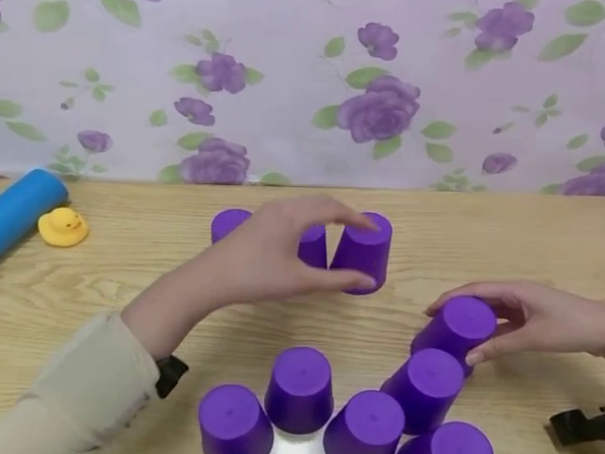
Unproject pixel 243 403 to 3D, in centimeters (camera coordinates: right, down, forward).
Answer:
(-4.1, 13.7, 34.1)

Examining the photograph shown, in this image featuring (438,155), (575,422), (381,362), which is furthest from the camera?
(438,155)

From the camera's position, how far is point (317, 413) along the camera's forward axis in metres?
0.391

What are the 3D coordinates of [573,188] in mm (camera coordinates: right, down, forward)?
(335, -52, 627)

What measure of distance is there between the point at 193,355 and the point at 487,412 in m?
0.274

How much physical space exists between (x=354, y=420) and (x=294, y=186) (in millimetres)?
336

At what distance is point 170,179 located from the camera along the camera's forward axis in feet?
1.978

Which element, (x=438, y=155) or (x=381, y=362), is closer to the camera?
(x=381, y=362)

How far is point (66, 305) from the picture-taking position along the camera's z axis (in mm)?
492

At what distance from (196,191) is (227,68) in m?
0.171

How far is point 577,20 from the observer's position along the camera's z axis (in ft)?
1.503

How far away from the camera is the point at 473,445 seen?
1.104 feet

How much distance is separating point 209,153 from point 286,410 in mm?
330

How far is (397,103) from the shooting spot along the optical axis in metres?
0.533

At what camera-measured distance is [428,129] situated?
0.555 metres

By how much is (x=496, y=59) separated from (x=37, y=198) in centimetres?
49.5

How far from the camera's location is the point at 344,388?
45.2cm

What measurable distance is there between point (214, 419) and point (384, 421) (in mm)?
119

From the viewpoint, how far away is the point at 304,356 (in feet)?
1.209

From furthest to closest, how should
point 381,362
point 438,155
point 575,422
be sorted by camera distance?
point 438,155 > point 381,362 > point 575,422

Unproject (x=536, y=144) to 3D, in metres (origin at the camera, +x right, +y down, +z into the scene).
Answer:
(0.262, -0.101, 0.570)
